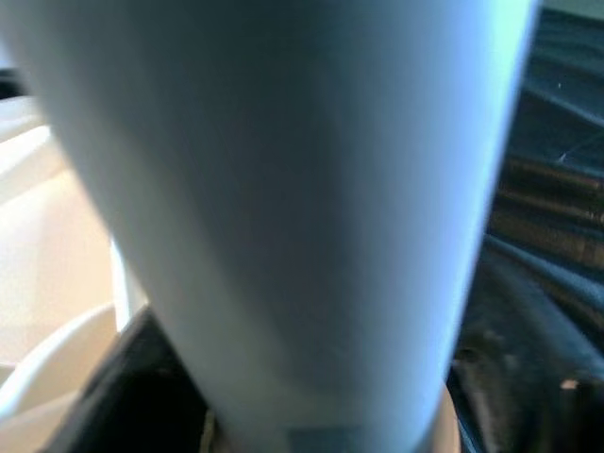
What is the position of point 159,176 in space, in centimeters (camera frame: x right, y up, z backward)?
(-1.9, 0.6, -5.0)

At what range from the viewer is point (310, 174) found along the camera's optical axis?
0.155ft

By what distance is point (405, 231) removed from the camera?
0.052m

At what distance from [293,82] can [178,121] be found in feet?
0.049

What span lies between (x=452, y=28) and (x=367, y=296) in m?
0.035

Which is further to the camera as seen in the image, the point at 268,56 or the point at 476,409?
the point at 476,409

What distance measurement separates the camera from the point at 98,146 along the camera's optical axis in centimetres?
5.4

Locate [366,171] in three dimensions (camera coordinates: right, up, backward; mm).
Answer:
(8, 6, -48)

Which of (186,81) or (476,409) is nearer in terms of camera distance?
(186,81)

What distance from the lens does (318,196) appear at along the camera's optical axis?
0.048 meters

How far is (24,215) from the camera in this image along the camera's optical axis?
0.260 meters

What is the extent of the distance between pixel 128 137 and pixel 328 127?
27 millimetres

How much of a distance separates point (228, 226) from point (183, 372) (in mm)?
29

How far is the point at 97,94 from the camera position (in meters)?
0.049

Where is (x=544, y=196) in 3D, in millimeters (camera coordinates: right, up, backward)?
(162, 18, -254)

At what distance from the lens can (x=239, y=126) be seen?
4.4cm

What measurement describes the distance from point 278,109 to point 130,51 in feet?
0.060

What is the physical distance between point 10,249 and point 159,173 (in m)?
0.247

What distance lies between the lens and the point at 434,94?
44mm

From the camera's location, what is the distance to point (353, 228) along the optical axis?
50 mm
